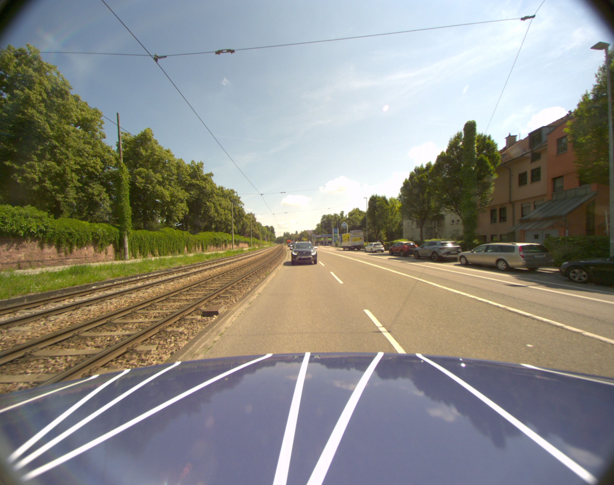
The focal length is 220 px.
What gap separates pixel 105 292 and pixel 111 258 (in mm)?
13028

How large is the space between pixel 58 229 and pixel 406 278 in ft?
67.2

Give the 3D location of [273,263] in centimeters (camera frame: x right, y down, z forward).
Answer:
(-277, 152, 1733)

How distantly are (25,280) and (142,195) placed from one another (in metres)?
24.6

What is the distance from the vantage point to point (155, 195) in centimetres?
2463

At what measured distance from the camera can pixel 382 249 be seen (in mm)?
30412

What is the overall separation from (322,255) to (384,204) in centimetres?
1700

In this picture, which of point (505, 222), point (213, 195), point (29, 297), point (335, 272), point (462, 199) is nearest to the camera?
point (29, 297)

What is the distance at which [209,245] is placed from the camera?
34.3m

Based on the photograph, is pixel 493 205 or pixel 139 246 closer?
pixel 139 246

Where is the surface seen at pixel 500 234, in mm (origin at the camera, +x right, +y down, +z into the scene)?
(19451, -1067, 21766)

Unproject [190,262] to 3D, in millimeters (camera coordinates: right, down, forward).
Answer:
(-8966, 1345, 16407)

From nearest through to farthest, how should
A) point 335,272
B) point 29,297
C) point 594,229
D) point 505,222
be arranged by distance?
1. point 29,297
2. point 335,272
3. point 594,229
4. point 505,222

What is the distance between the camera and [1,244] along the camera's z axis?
1130 cm

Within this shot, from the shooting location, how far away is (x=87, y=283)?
8.34m

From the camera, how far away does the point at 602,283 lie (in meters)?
7.43

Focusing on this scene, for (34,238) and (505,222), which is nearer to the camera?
(34,238)

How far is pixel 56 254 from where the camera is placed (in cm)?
1377

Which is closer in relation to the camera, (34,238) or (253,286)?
(253,286)

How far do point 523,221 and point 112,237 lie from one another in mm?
32055

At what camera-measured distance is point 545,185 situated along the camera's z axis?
1712 centimetres

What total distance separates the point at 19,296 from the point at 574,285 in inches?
743

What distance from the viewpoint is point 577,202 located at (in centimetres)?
1385
